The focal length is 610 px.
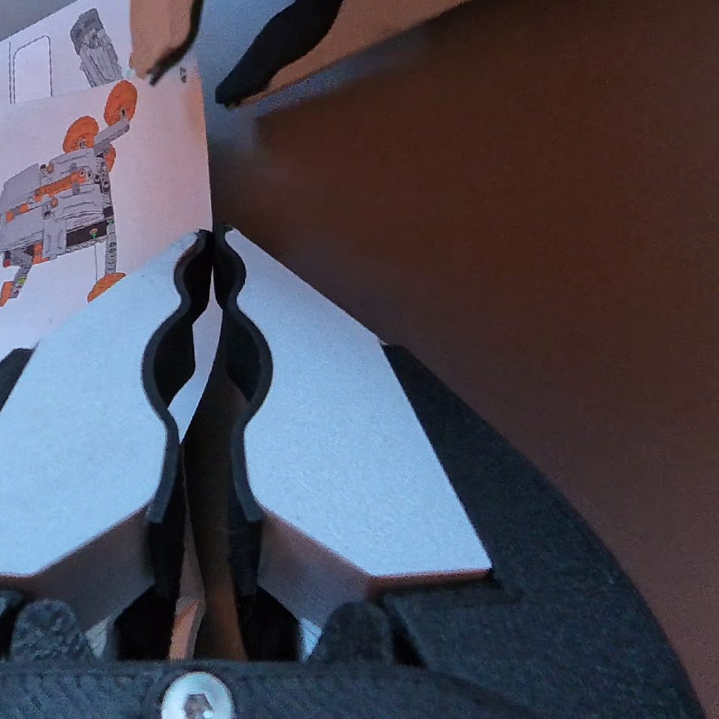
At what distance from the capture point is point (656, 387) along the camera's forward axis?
12.9cm

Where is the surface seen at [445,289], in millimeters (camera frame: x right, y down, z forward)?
(16, -17, 140)

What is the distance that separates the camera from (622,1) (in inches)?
5.04

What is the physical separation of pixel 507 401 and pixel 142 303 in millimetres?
77

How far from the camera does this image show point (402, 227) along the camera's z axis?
14.3 cm

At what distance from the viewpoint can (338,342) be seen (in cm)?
9.9

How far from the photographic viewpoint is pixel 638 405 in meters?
0.129

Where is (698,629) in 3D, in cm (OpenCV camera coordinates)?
(5.4, 4.4, 12.8)

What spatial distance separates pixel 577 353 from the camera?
0.132m

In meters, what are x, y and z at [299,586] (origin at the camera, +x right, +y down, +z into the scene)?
(-0.008, 0.026, 0.074)

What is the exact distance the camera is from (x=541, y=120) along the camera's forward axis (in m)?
0.133

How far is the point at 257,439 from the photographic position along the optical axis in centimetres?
8.0

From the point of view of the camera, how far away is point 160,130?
16.0 cm
